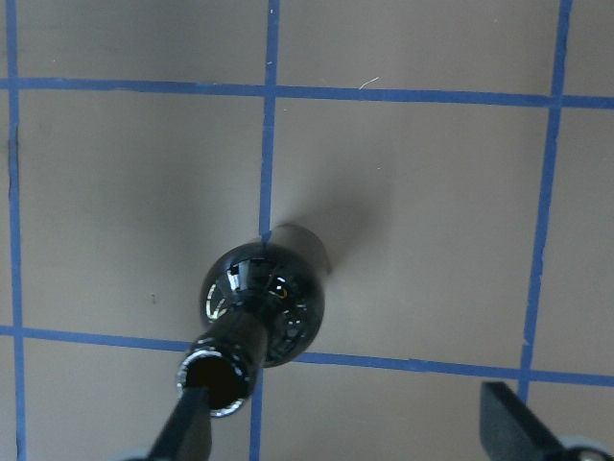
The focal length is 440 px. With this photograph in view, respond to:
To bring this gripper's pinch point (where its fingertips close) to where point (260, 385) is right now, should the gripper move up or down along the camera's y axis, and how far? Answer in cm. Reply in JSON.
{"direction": "down", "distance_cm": 8.9}

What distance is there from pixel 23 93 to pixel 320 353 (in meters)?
0.364

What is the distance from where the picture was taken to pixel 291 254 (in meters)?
0.260

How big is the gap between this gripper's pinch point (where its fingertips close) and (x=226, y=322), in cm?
5.6

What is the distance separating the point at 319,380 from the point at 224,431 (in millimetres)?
107

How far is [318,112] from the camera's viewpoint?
385mm

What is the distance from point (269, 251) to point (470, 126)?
0.221 meters

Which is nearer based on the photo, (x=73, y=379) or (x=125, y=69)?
(x=125, y=69)

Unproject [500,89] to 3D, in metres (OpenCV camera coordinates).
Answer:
(0.157, -0.115, 0.370)

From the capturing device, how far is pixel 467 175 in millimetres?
380

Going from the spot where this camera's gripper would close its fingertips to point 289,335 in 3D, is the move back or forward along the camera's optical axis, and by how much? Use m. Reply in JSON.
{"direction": "forward", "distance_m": 0.076}

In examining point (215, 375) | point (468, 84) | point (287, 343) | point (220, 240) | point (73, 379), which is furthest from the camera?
point (73, 379)

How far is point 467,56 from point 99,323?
16.21 inches

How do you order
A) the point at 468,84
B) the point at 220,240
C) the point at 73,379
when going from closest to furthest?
the point at 468,84, the point at 220,240, the point at 73,379

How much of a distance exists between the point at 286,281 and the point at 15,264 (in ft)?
1.078

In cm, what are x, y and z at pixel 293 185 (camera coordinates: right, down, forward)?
(-1.8, -3.7, 39.4)

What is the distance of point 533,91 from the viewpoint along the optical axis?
0.368 meters

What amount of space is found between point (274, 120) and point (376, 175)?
0.332 ft

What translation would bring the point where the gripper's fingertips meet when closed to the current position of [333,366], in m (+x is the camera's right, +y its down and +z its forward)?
(0.008, 0.068, 0.249)

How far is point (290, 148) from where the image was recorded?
39.1 centimetres

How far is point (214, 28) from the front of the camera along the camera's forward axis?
0.385 metres

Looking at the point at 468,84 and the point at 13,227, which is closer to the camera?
the point at 468,84

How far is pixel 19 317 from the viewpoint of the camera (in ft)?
1.414

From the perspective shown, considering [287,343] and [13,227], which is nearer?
[287,343]

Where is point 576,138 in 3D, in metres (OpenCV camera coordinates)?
(0.220, -0.074, 0.369)

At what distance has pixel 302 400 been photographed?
41.5 cm

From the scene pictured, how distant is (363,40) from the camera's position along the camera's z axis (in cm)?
37.5
